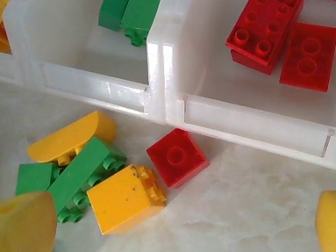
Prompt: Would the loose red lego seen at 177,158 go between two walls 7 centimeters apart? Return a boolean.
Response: True

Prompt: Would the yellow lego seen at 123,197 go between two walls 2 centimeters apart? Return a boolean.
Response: False

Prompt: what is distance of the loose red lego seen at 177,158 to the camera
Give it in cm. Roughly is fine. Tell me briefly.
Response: The distance from the camera to the loose red lego seen at 177,158 is 24 centimeters.

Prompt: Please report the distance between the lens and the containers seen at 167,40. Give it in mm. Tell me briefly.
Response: The distance from the camera to the containers seen at 167,40 is 210 millimeters.

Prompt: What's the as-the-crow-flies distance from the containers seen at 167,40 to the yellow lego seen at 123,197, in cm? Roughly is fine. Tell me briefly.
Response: From the containers seen at 167,40 to the yellow lego seen at 123,197 it is 11 centimeters.

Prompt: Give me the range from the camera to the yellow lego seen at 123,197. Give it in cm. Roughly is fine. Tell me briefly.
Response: In this image, the depth of the yellow lego seen at 123,197 is roughly 23 centimeters.

